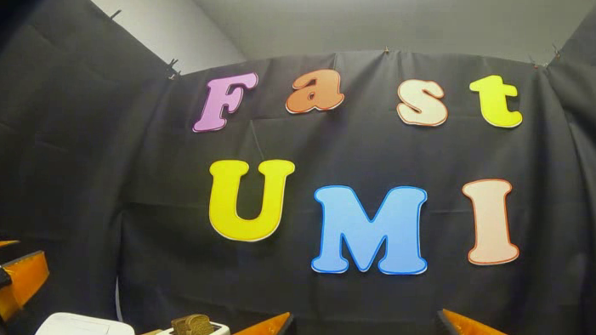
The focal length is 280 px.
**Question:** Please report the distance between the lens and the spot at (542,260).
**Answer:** 50.6 centimeters

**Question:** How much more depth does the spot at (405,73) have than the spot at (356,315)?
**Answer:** 33.1 centimeters

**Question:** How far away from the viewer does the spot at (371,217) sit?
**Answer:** 76.7 centimeters

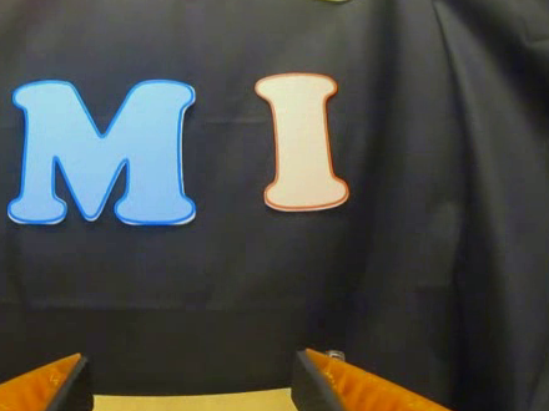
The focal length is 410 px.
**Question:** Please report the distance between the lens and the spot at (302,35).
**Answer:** 77.9 centimeters

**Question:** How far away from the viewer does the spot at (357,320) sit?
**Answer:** 74.7 centimeters

